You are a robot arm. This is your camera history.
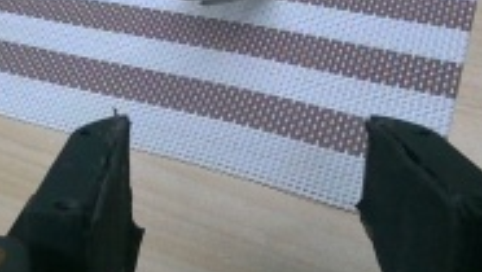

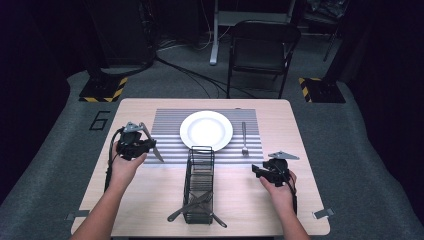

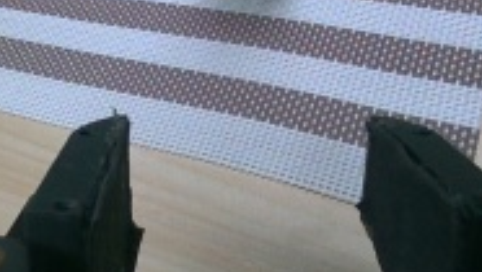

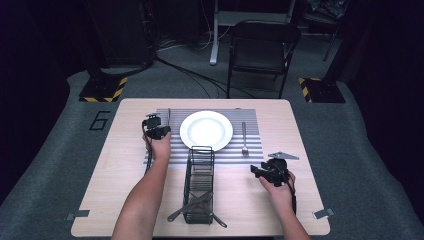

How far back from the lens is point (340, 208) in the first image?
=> 13.9 cm.
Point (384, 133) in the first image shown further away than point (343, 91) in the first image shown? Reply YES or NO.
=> NO
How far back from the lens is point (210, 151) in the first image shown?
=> Around 15.0 cm.
